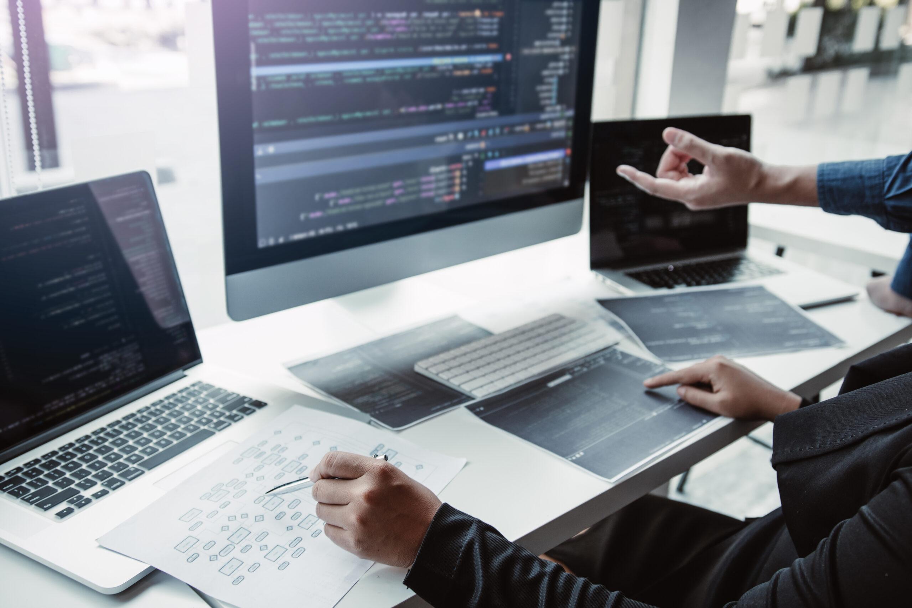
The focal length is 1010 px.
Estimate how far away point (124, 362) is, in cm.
104.5
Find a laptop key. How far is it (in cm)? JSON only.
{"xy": [176, 449], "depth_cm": 98.2}
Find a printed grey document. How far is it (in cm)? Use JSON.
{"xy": [597, 414], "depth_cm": 107.3}
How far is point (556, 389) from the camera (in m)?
1.12
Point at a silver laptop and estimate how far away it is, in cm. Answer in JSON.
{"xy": [677, 230], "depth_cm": 153.9}
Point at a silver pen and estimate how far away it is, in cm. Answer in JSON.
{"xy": [301, 483], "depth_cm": 93.0}
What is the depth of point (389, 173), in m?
1.20
